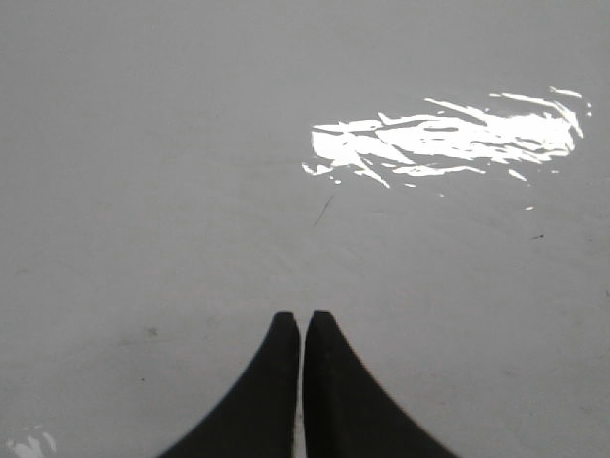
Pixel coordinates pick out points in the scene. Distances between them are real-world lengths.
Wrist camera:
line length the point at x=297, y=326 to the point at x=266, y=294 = 3.8 inches.
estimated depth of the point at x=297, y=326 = 4.1 inches.
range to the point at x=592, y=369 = 7.7 inches.
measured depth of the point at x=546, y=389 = 7.5 inches.
